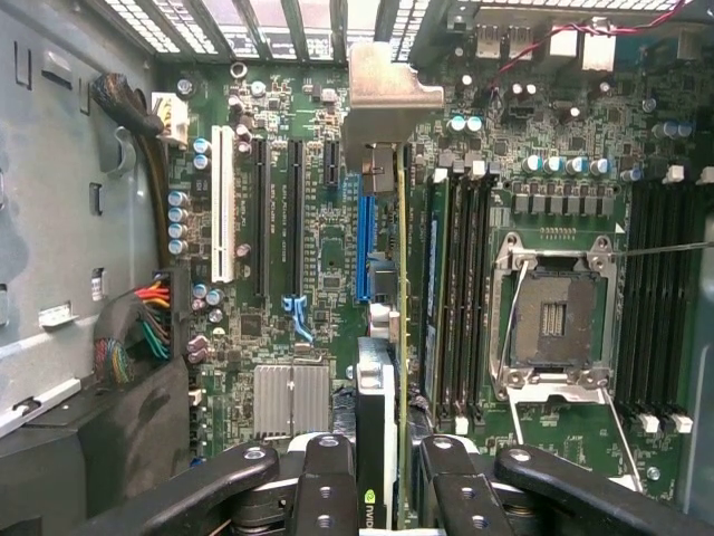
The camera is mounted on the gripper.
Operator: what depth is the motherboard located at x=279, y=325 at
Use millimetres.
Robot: 262 mm.
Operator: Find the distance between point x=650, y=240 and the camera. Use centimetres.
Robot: 26.2 cm.
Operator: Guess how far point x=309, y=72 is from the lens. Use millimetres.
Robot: 251 mm.
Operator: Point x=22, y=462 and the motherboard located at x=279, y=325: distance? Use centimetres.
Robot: 14.3 cm.
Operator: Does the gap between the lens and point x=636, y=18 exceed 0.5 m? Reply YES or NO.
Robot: NO.
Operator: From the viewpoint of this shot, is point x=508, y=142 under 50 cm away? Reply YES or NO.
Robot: YES.
